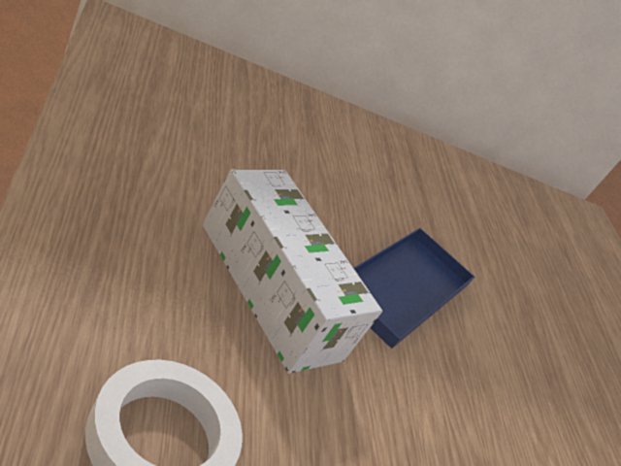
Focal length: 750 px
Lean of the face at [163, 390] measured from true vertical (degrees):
0 deg
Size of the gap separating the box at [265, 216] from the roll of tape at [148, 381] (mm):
88 millimetres
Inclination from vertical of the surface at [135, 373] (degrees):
90 deg
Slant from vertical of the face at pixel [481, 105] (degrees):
0 deg
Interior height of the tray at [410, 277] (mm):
14 millimetres
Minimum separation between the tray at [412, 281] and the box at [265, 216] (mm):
40 millimetres
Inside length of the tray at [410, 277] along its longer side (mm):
188 millimetres
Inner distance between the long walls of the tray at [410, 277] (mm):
85 millimetres
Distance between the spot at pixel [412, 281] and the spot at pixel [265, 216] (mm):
240 millimetres
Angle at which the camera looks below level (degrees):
34 deg
